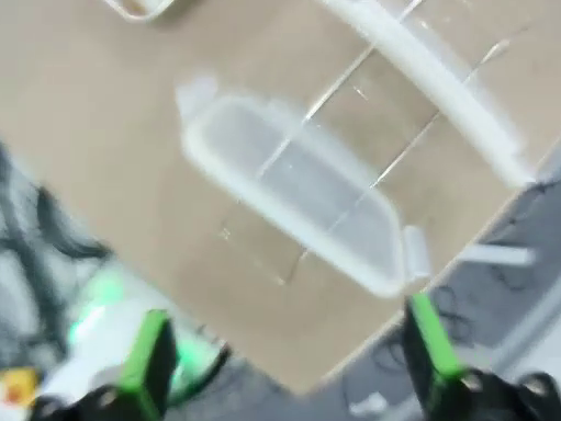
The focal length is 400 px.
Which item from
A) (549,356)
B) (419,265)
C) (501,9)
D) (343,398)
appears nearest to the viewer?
(419,265)

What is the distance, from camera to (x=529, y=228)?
121.9cm

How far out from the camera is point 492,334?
1.33 meters

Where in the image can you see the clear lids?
[299, 188]

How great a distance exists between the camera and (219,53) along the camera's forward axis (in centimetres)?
36.4

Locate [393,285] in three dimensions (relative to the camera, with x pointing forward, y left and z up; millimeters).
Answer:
(262, -77, -51)

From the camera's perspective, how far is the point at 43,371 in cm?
64.6

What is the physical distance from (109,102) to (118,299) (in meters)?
0.33

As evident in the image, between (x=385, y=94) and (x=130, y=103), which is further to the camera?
(x=130, y=103)

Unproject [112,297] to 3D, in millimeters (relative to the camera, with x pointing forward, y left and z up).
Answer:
(590, 269, -136)

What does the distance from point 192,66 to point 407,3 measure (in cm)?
21.7

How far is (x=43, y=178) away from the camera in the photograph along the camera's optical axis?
1.346ft

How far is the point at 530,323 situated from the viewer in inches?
50.68

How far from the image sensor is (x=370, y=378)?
1418 mm

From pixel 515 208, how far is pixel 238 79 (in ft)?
3.93

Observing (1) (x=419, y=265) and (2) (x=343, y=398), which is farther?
(2) (x=343, y=398)

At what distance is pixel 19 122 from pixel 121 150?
0.15 meters

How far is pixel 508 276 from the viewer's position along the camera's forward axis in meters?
1.27
